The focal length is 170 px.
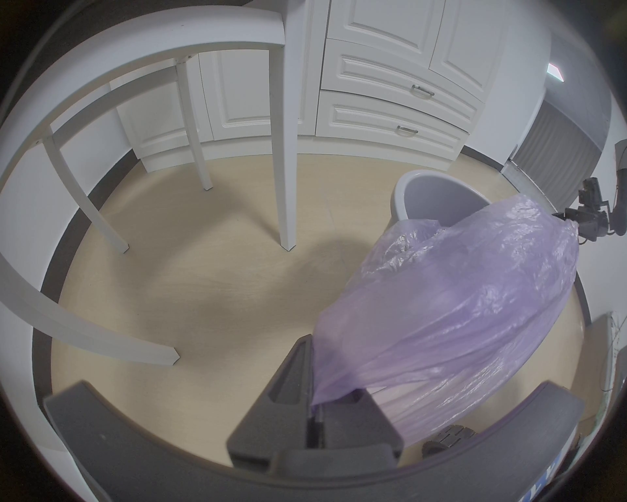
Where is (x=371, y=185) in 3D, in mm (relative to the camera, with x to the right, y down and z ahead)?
(210, -238, 567)

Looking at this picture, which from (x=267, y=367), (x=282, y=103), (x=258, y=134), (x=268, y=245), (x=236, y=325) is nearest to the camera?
(x=282, y=103)

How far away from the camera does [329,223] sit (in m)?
0.442

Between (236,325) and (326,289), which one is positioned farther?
(326,289)

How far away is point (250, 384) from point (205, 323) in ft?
0.455

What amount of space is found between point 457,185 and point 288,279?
1.098ft

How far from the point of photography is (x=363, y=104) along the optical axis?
19.41 inches

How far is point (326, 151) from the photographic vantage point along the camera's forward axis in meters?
0.665

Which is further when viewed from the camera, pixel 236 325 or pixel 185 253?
pixel 185 253

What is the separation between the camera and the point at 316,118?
53.5 cm

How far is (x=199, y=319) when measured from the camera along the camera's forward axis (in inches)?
10.79

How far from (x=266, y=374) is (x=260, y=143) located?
744 millimetres

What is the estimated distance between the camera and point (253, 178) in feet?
1.759

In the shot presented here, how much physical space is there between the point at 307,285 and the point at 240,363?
19.1cm

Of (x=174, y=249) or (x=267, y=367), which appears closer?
(x=267, y=367)

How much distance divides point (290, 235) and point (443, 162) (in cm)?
96.7

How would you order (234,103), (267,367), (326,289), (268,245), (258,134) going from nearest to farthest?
1. (267,367)
2. (326,289)
3. (268,245)
4. (234,103)
5. (258,134)

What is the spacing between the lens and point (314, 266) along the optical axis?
0.363m

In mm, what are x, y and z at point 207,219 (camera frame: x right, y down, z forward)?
(-290, -90, 416)

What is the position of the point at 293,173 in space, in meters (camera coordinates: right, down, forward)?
(-0.029, -0.116, 0.235)

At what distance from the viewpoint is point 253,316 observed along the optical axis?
0.292 metres

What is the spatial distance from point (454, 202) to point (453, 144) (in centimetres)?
82.0

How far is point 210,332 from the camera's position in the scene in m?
0.264
